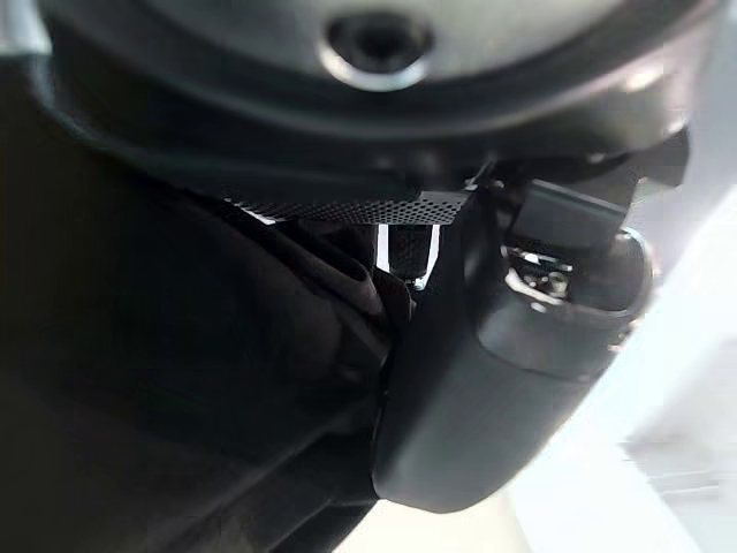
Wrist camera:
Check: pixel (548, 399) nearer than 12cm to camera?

Yes

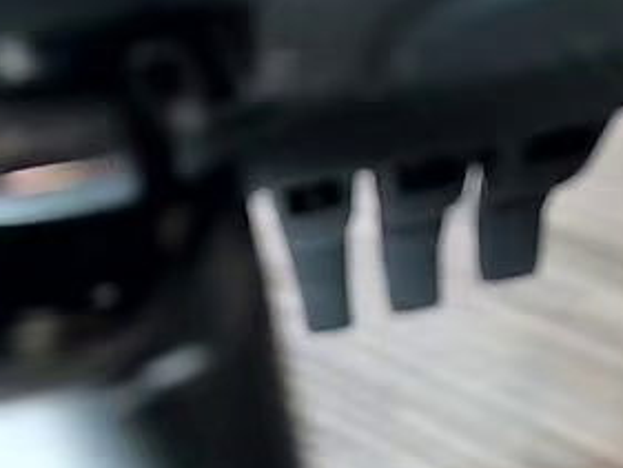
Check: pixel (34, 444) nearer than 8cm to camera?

Yes

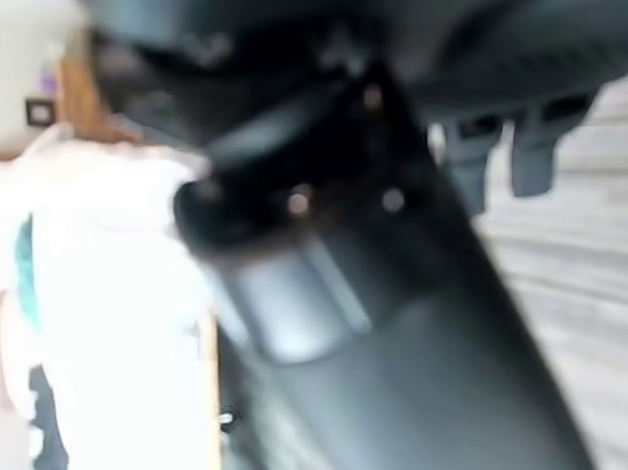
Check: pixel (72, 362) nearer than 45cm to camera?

No

